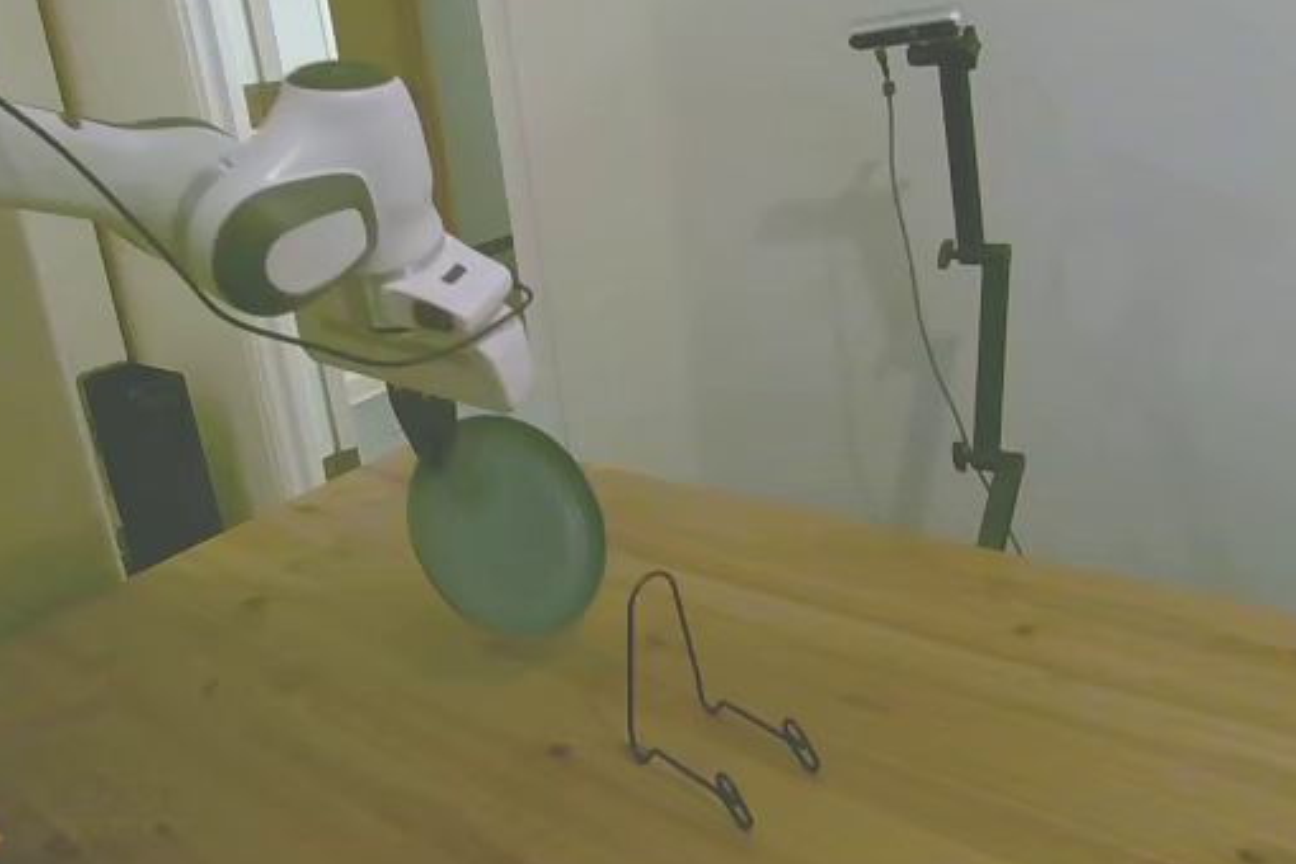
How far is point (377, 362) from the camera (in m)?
0.776
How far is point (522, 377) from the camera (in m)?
0.737
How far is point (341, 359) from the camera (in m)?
0.795
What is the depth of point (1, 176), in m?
0.572
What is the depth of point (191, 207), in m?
0.603
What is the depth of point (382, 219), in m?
0.659
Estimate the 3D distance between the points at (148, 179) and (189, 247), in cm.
6.9
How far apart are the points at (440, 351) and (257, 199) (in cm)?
19.7
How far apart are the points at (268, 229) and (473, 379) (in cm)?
20.5
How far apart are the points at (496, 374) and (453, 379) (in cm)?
4.8
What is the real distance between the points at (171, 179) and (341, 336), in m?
0.196
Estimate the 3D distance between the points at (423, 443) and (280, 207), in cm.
29.2
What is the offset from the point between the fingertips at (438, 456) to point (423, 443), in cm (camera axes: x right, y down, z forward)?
-0.9, -1.3, -2.1
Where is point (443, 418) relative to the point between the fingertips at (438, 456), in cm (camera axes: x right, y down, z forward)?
1.0, -3.6, -4.0
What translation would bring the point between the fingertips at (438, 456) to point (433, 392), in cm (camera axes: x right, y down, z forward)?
0.6, -5.9, -6.8
